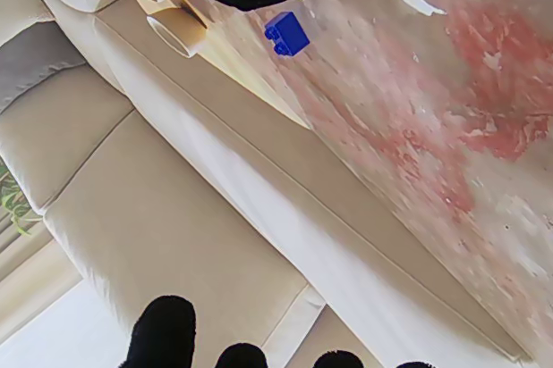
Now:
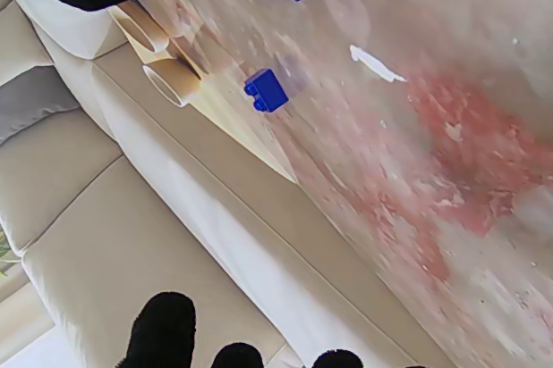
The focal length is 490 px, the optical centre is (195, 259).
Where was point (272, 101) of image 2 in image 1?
[294, 44]
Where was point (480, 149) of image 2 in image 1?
[519, 76]
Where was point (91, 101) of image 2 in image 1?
[97, 56]
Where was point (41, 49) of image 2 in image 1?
[40, 4]
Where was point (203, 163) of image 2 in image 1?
[217, 112]
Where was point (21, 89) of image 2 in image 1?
[24, 47]
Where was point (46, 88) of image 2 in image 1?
[50, 45]
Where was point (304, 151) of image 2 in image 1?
[325, 93]
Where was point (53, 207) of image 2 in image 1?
[69, 165]
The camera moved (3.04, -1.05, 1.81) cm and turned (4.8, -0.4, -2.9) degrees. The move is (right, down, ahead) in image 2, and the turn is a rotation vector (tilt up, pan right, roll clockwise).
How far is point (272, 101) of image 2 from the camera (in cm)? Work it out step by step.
Same point in image 1: (294, 44)
Lens distortion: small
Without the rotation = (294, 44) rotated by (-4.8, 0.4, 2.9) degrees = (304, 96)
Disparity in x = 304 - 272 = 32 px
Pixels from centre = 304 - 195 = 109 px
Depth = (focal length · move right - pixels from centre · move ahead) / disparity = (490 · 3.04 - 109 · 1.81) / 32 = (1489.6 - 197.29) / 32 = 1292.31 / 32 = 40.4 cm
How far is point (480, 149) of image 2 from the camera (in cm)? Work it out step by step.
Same point in image 1: (519, 76)
Lens distortion: small
Without the rotation = (519, 76) rotated by (-4.8, 0.4, 2.9) degrees = (523, 137)
Disparity in x = 523 - 480 = 43 px
Pixels from centre = 523 - 195 = 328 px
Depth = (focal length · move right - pixels from centre · move ahead) / disparity = (490 · 3.04 - 328 · 1.81) / 43 = (1489.6 - 593.68) / 43 = 895.92 / 43 = 20.8 cm
